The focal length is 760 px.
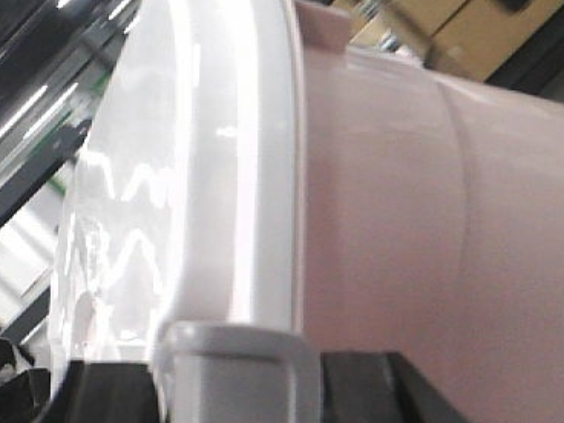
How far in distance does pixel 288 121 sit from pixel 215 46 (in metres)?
0.022

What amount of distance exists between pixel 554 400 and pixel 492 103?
0.214 ft

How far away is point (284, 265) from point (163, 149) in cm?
4.1

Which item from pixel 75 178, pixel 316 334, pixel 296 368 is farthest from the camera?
pixel 75 178

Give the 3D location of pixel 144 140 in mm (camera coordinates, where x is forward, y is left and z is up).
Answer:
(149, 27, 14)

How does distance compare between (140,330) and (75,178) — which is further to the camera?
(75,178)

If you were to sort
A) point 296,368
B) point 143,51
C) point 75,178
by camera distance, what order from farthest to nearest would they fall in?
1. point 75,178
2. point 143,51
3. point 296,368

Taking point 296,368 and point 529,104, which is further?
point 529,104

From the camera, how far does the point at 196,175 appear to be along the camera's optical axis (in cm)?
11.2

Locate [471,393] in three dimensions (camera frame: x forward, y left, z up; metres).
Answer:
(0.131, -0.031, -0.030)

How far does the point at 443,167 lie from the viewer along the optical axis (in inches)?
5.53

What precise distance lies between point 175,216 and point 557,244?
0.234ft

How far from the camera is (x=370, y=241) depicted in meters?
0.125

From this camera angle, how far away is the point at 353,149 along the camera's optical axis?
0.433ft

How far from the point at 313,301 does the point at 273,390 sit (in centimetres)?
2.9

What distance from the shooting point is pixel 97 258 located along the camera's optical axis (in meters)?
0.173

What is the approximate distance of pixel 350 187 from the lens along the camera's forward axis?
0.419ft

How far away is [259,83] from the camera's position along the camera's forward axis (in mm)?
110

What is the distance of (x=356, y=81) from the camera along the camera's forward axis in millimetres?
147

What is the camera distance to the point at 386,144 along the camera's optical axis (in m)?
0.136

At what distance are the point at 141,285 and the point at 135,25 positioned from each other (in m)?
0.067

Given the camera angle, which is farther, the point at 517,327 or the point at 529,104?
the point at 529,104

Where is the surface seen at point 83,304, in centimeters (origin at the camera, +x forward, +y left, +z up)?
(17.9, 4.8, -2.2)
